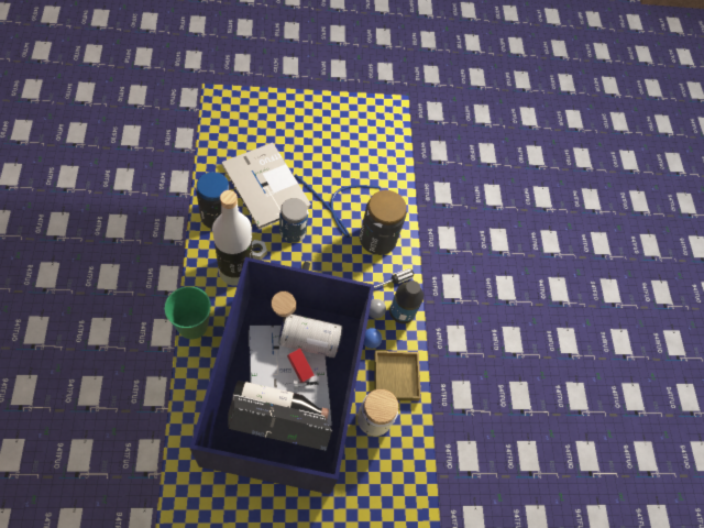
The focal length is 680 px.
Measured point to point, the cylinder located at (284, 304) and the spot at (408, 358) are 1.0 feet apart.
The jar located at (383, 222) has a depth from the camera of 4.7 feet.
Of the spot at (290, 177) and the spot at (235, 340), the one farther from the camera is the spot at (290, 177).
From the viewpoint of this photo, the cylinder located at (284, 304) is 4.4 feet away.
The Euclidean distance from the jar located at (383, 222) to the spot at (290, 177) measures 1.0 feet.
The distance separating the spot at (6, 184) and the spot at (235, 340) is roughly 5.3 feet.
